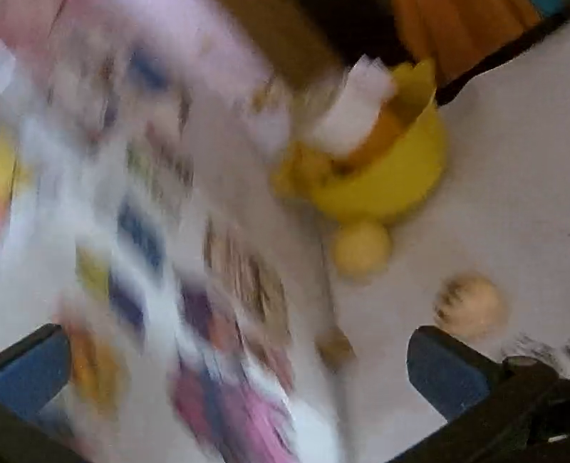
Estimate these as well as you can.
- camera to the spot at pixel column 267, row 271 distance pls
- About 19.2 inches
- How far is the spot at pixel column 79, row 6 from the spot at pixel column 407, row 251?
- About 16.8 inches
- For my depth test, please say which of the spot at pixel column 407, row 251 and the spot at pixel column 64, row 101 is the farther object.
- The spot at pixel column 407, row 251
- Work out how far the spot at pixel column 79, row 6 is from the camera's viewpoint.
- About 18.6 inches
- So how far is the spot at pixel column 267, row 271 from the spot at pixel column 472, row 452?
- About 16.6 inches
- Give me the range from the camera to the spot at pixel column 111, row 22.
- About 20.1 inches
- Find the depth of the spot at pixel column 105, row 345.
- About 10.6 inches
